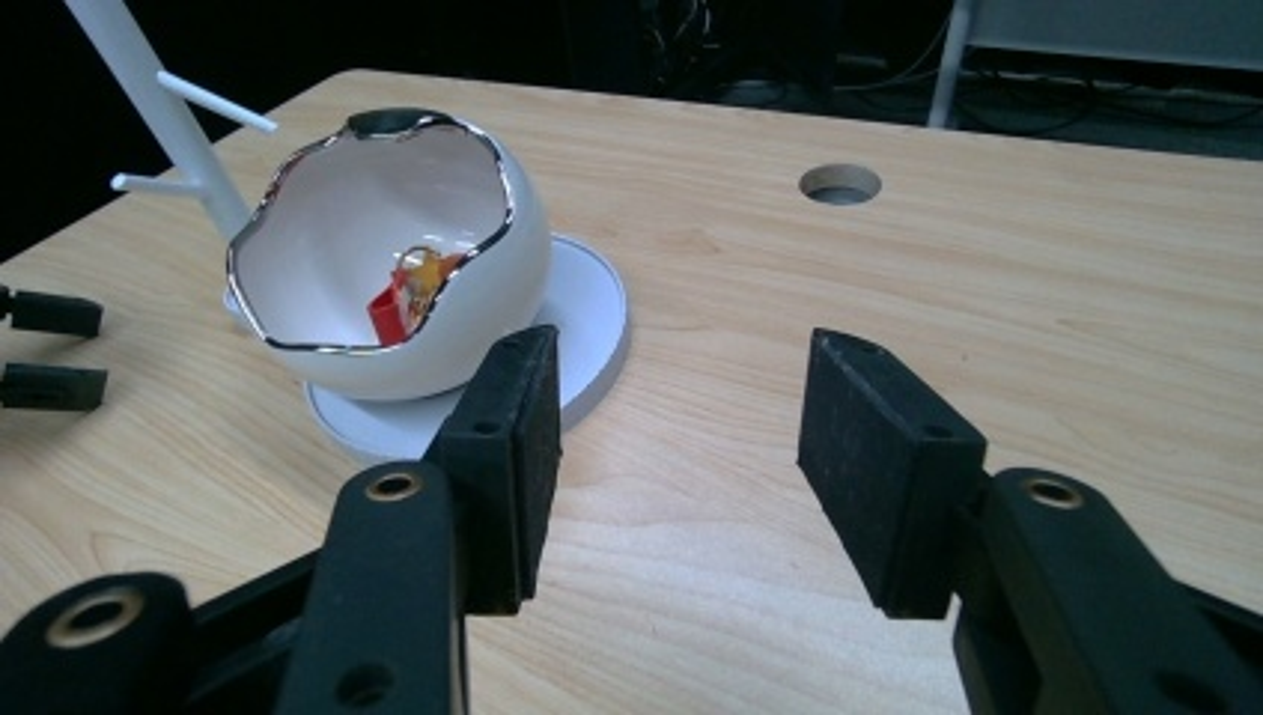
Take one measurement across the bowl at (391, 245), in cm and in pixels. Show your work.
True size ~ 12.4 cm
Edge pixels: (277, 359), (507, 151)
Size in the image = sqrt((507 - 277)**2 + (359 - 151)**2) = 310 px
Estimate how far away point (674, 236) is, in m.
0.390
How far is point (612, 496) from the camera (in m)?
0.269
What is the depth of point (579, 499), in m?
0.270
